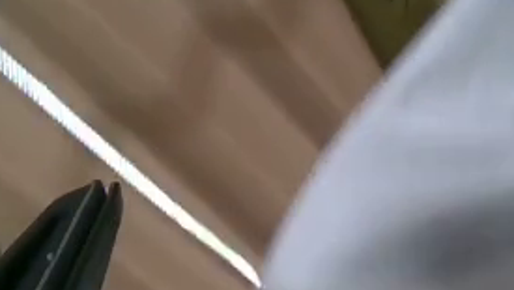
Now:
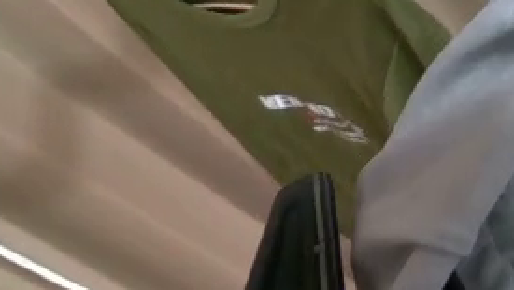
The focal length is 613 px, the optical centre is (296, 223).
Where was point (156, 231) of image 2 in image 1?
[261, 181]
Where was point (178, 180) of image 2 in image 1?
[291, 138]
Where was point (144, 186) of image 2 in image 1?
[260, 137]
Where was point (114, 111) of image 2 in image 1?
[249, 63]
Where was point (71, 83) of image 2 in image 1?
[218, 30]
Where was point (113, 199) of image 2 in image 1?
[230, 143]
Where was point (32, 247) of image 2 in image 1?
[153, 172]
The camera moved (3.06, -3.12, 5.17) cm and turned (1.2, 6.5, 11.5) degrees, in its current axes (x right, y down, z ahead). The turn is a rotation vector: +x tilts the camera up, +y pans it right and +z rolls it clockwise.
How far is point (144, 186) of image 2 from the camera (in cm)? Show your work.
Same point in image 1: (260, 137)
Lens distortion: small
Corrected for the turn = (260, 137) rotated by (-1.2, -6.5, -11.5) degrees = (175, 165)
Parallax in x = 175 − 144 = 31 px
Pixels from centre = 175 − 296 = -121 px
Depth = (focal length × move right − pixels from centre × move ahead) ÷ parallax = (613 × 3.06 − (-121) × 5.17) ÷ 31 = (1875.78 − (-625.57)) ÷ 31 = 2501.35 ÷ 31 = 80.7 cm
